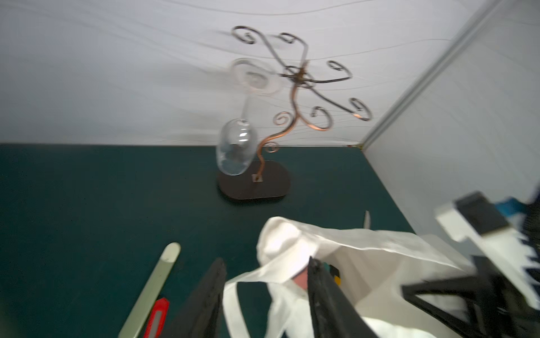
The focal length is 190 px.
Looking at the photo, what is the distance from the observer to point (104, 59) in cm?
35.8

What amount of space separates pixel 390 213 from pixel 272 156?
436 mm

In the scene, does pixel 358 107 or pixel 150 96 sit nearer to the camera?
pixel 150 96

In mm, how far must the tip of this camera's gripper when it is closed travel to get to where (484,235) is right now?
222

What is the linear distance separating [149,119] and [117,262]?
1.003 ft

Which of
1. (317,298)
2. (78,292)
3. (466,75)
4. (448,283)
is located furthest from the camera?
(466,75)

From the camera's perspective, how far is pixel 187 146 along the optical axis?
1.811 ft

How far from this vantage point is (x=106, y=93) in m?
0.405

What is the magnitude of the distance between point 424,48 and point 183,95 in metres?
0.672

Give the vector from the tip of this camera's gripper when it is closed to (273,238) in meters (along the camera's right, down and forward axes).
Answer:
(0.007, 0.031, 0.127)

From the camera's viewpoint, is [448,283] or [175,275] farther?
[175,275]

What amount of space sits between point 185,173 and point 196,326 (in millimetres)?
481

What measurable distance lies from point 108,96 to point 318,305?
1.739ft

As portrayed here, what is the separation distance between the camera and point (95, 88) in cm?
39.2

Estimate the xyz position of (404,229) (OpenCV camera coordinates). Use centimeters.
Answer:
(44.2, 19.7, 61.0)

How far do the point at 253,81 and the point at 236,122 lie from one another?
0.071 meters

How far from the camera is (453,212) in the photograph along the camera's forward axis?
0.649 ft

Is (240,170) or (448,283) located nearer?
(448,283)

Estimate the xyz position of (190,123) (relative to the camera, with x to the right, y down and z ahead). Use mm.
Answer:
(-212, -106, 519)

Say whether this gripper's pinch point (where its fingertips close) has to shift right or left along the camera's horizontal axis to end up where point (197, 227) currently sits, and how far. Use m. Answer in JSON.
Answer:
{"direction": "left", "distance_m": 0.161}

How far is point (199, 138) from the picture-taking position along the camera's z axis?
22.27 inches

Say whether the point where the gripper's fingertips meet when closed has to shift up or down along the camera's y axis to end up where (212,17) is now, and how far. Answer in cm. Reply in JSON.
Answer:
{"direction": "up", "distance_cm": 30.8}

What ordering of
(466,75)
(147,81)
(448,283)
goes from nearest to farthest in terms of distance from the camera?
(448,283), (147,81), (466,75)

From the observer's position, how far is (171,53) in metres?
0.380

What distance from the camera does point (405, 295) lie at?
9.43 inches

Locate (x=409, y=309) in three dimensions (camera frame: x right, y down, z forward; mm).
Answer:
(179, 170, 237)

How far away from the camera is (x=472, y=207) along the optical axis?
19.1 cm
